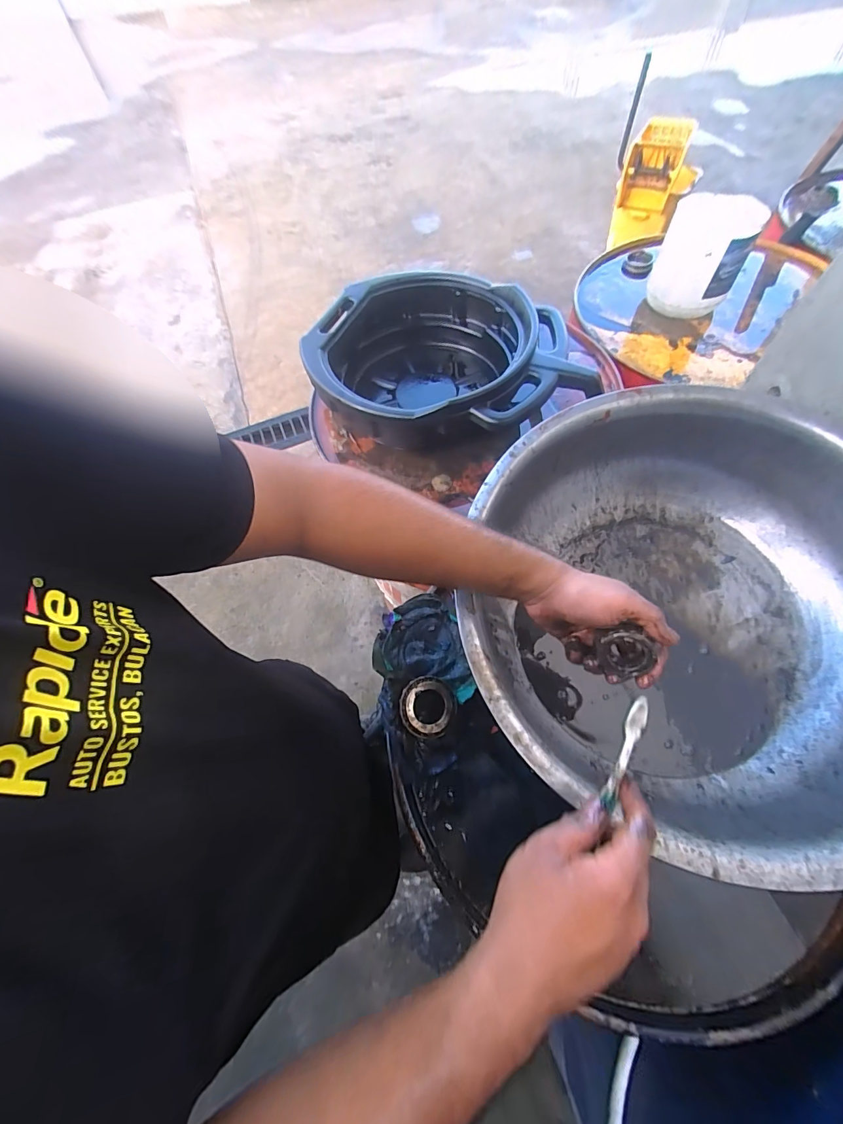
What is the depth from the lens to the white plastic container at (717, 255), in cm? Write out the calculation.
Edges: (733, 194), (666, 317)
Physical size across the view ≈ 27.9 cm
Size in the image = √((733 − 666)² + (317 − 194)²) = 140 px
Focal length ≈ 400 px
Distance = focal length × physical size ÷ size in the image = 400 × 27.9 ÷ 140 = 79.7 cm
